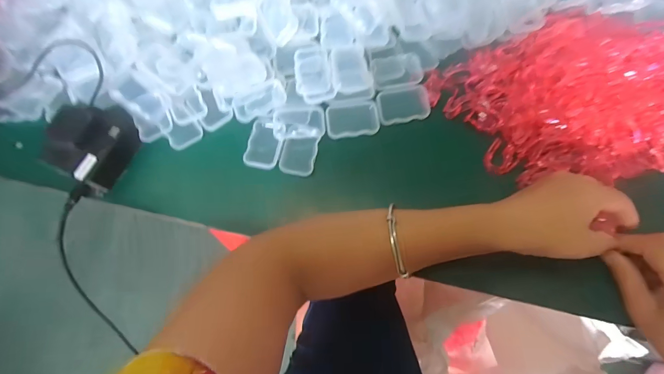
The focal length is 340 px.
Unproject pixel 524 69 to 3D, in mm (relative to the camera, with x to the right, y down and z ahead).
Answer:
(205, -125, 361)

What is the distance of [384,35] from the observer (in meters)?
0.378

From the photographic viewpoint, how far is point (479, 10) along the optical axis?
0.386 meters

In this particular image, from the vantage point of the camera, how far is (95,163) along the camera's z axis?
1.112 feet

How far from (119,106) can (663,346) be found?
1.767 feet

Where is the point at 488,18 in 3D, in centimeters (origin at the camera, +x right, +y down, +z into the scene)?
(17.7, -19.0, 38.3)

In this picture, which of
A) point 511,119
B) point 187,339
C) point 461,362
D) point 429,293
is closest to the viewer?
point 187,339

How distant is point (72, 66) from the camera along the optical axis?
15.48 inches

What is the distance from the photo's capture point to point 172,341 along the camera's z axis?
21.3cm

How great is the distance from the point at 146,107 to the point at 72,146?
3.15 inches

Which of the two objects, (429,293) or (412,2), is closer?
(412,2)

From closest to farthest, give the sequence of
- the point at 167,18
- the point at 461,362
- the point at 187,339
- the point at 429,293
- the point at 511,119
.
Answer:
1. the point at 187,339
2. the point at 511,119
3. the point at 167,18
4. the point at 429,293
5. the point at 461,362

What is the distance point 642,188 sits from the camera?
571mm

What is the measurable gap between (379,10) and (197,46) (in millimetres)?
199

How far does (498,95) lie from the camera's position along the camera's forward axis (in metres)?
0.369

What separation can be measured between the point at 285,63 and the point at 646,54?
0.371m

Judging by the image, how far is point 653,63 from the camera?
337 millimetres

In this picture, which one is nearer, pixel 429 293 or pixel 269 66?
pixel 269 66

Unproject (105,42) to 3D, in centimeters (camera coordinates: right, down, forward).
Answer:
(-25.3, -16.1, 37.8)

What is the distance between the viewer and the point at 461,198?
55.4 cm

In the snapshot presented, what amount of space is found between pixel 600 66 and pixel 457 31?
0.476 feet

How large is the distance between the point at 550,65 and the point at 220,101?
0.351m

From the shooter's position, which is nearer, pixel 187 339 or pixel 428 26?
pixel 187 339
